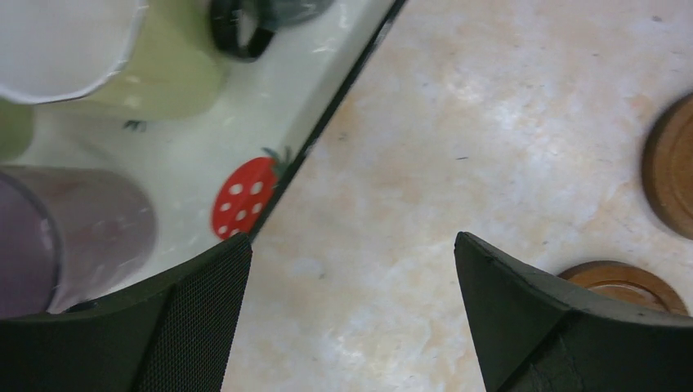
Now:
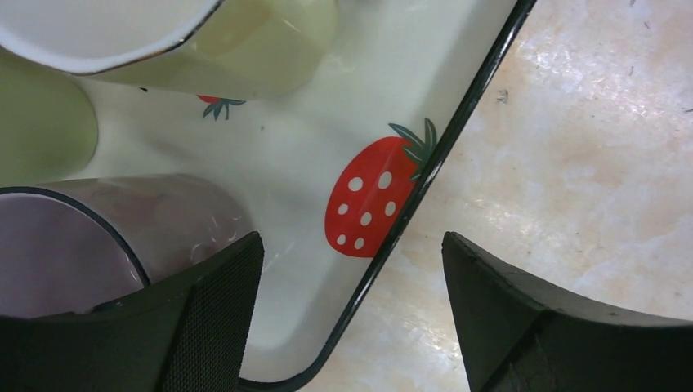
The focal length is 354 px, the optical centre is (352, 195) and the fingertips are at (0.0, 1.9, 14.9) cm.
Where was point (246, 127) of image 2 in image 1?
[156, 140]
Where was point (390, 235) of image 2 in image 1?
[254, 227]
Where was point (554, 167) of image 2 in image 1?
[375, 189]
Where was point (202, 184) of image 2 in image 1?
[119, 179]
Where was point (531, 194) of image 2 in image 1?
[359, 206]
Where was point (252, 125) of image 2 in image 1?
[162, 138]
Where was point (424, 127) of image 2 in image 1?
[286, 152]
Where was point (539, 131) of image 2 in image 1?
[366, 163]
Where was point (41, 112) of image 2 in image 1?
out of view
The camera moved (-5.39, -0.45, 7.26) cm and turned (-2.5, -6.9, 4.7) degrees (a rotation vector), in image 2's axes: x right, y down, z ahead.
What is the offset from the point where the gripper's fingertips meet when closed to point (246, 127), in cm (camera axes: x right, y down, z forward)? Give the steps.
Match in image 1: (156, 140)
Lens distortion: small
Corrected for the turn = (156, 140) rotated by (2.5, 6.9, -4.7) degrees = (203, 141)
Shift in x = 203 - 246 = -43 px
Pixels from centre = 203 - 352 = -149 px
Depth = (focal length * move right - pixels from centre * move ahead) / shift = (354 * (-5.39) - (-149) * 7.26) / (-43) = (-1908.06 - (-1081.74)) / (-43) = -826.32 / (-43) = 19.2 cm
Right of the camera = (x - centre x) * depth / focal length = (246 - 352) * 19.2 / 354 = -5.7 cm
Down from the camera = (y - centre y) * depth / focal length = (127 - 195) * 19.2 / 354 = -3.7 cm
Offset = (right, down, depth) - fingertips = (-5.7, -3.7, 19.2) - (0.0, 1.9, 14.9) = (-5.7, -5.6, 4.3) cm
If I closed now, would that point be between the fingertips? no
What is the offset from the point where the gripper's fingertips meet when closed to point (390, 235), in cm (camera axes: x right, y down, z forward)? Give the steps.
Match in image 1: (254, 227)
Lens distortion: small
Corrected for the turn = (254, 227) rotated by (2.5, 6.9, -4.7) degrees = (301, 217)
Shift in x = 301 - 390 = -89 px
Pixels from centre = 301 - 352 = -51 px
Depth = (focal length * move right - pixels from centre * move ahead) / shift = (354 * (-5.39) - (-51) * 7.26) / (-89) = (-1908.06 - (-370.26)) / (-89) = -1537.8 / (-89) = 17.3 cm
Right of the camera = (x - centre x) * depth / focal length = (390 - 352) * 17.3 / 354 = 1.9 cm
Down from the camera = (y - centre y) * depth / focal length = (235 - 195) * 17.3 / 354 = 2.0 cm
Offset = (right, down, depth) - fingertips = (1.9, 2.0, 17.3) - (0.0, 1.9, 14.9) = (1.9, 0.1, 2.4) cm
If I closed now, would that point be between the fingertips? no
